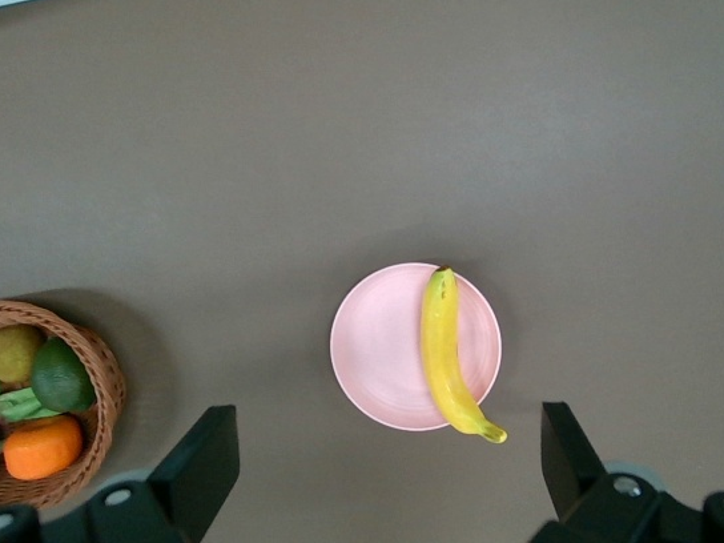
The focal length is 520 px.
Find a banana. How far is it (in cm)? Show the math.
Pixel: (439, 313)
Edges: (427, 287), (475, 432)
Span in pixels = sqrt((475 - 427)^2 + (432 - 287)^2) = 153 px
True span: about 16.8 cm
Depth = focal length * true span / span in pixels = 520 * 16.8 / 153 = 57.1 cm
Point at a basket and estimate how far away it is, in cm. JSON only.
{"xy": [45, 493], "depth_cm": 58.3}
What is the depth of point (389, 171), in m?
0.60
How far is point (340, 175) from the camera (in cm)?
60.7
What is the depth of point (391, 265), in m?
0.61
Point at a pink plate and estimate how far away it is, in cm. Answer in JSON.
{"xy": [377, 363], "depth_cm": 61.4}
